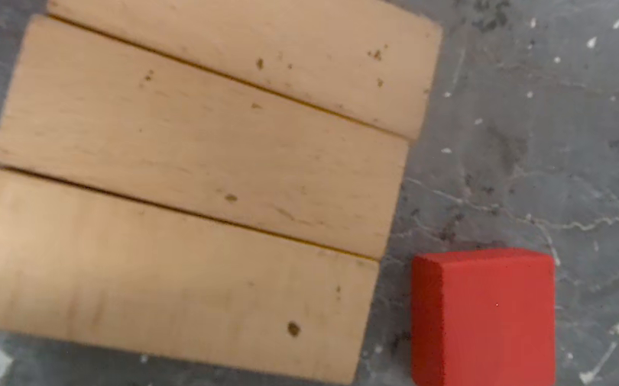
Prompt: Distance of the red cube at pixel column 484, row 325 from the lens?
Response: 12 centimeters

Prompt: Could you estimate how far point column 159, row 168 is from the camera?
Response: 10 centimeters

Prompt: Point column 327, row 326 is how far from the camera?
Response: 11 centimeters

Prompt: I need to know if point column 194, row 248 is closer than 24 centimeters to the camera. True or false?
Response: true

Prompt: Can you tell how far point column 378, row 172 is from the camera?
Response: 11 centimeters

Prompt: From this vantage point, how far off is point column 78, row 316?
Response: 9 centimeters

